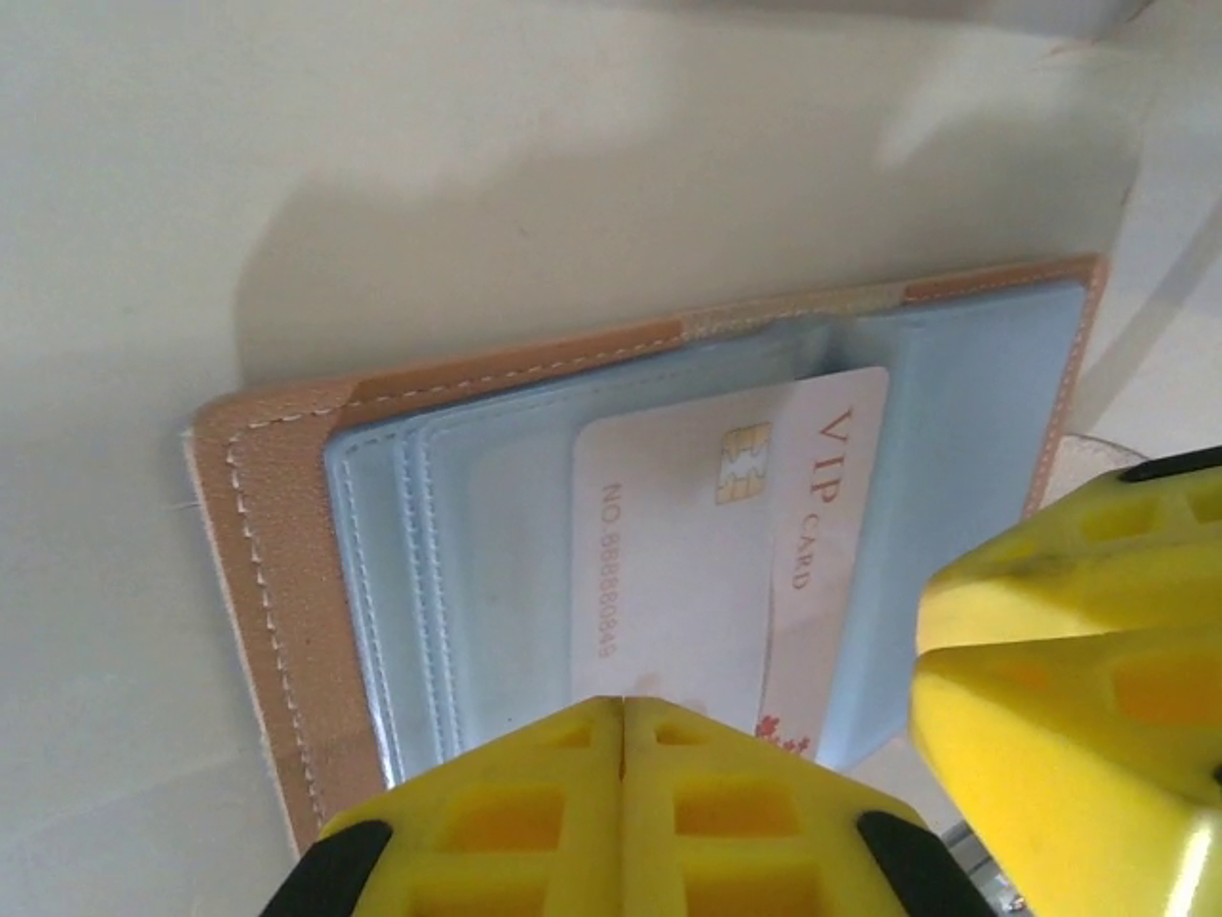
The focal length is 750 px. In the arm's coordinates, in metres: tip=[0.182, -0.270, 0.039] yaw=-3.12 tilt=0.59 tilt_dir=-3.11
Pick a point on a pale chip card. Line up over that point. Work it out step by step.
Pale chip card: pixel (661, 574)
Spot straight below the gripper: (574, 680)
Error right in the image ~ 0.014 m
Error up in the image ~ 0.013 m
Image right, in the arm's axes = (cos(yaw), sin(yaw)) = (cos(-3.12), sin(-3.12)) = (-1.000, -0.022)
Image up, in the arm's axes = (-sin(yaw), cos(yaw)) = (0.022, -1.000)
Move = error right * image right + error up * image up = 0.014 * (-1.000, -0.022) + 0.013 * (0.022, -1.000) = (-0.014, -0.013) m
Goal = tip + move = (0.182, -0.270) + (-0.014, -0.013) = (0.168, -0.283) m
Length of the move = sqrt((-0.014)**2 + (-0.013)**2) = 0.019 m
Lined up already (within 0.02 m)? 0.019 < 0.02, so yes
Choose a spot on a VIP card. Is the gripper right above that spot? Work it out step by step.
VIP card: pixel (823, 497)
Spot straight below the gripper: (574, 680)
Error right in the image ~ 0.045 m
Error up in the image ~ 0.015 m
Image right, in the arm's axes = (cos(yaw), sin(yaw)) = (cos(-3.12), sin(-3.12)) = (-1.000, -0.022)
Image up, in the arm's axes = (-sin(yaw), cos(yaw)) = (0.022, -1.000)
Move = error right * image right + error up * image up = 0.045 * (-1.000, -0.022) + 0.015 * (0.022, -1.000) = (-0.045, -0.016) m
Goal = tip + move = (0.182, -0.270) + (-0.045, -0.016) = (0.137, -0.286) m
Length of the move = sqrt((-0.045)**2 + (-0.016)**2) = 0.048 m
Lined up (within 0.02 m)? 0.048 >= 0.02, so no
